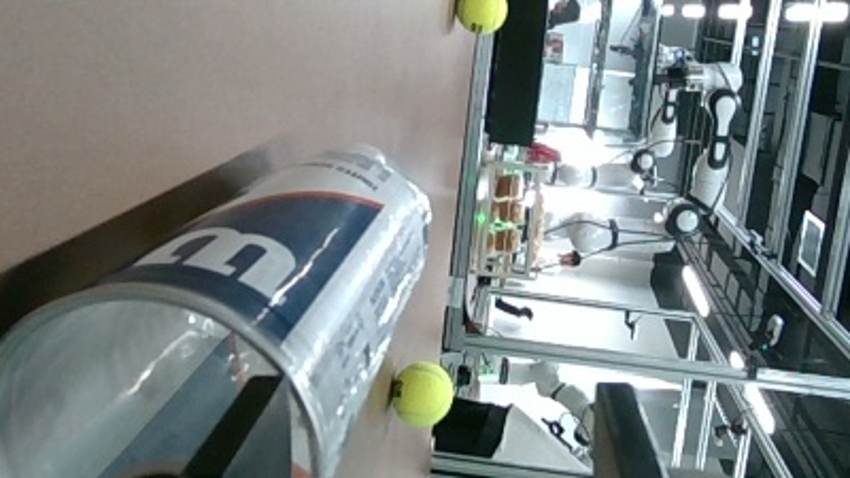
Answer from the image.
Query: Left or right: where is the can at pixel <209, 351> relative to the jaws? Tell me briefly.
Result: The can at pixel <209, 351>? left.
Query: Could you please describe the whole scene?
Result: The view is turned on its side and shows a pale tabletop with an open, see-through cylinder bearing a blue and white label, along with two yellow-green tennis balls. Dark gripper fingers reach in from the edge of the photo. Beyond the table is a brightly lit workspace with metal framing and white robot arms with black joints.
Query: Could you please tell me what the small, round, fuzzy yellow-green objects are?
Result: Tennis balls
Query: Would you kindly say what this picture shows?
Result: It is a sideways view of a tabletop with a clear cylindrical container and two tennis balls on it, with robot arms in a lab-like space behind.
